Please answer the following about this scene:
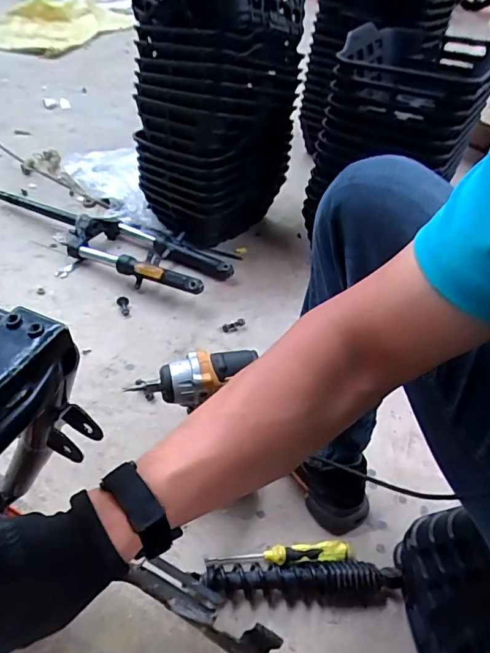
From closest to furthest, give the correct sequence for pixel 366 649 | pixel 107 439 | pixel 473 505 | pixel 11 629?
pixel 11 629
pixel 473 505
pixel 366 649
pixel 107 439

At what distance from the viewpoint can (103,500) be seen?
29.3 cm

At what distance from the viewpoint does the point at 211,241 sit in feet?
3.936

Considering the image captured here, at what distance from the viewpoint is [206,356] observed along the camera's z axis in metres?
0.572

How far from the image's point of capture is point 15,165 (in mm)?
1552

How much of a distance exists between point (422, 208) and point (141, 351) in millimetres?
644

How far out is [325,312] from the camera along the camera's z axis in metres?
0.356

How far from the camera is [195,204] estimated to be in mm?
1123

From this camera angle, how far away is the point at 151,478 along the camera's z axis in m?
0.296

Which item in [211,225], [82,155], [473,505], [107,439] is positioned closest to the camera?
[473,505]

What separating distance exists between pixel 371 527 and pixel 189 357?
38.9 cm

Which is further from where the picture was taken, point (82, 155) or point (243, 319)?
point (82, 155)

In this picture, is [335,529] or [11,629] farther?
[335,529]

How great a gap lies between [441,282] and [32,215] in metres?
1.235

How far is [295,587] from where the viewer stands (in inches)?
23.51

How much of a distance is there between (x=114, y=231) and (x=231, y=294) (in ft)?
1.199

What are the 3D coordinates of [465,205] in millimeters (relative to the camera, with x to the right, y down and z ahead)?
(125, -67, 290)

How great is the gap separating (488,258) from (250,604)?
531 mm

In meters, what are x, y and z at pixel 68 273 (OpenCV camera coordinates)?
(-0.421, -0.123, 1.114)

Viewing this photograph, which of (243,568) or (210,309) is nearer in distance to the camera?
(243,568)

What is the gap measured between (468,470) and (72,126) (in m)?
1.819

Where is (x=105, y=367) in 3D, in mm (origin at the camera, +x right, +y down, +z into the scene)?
(-273, 82, 896)

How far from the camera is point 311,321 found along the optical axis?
1.166 ft
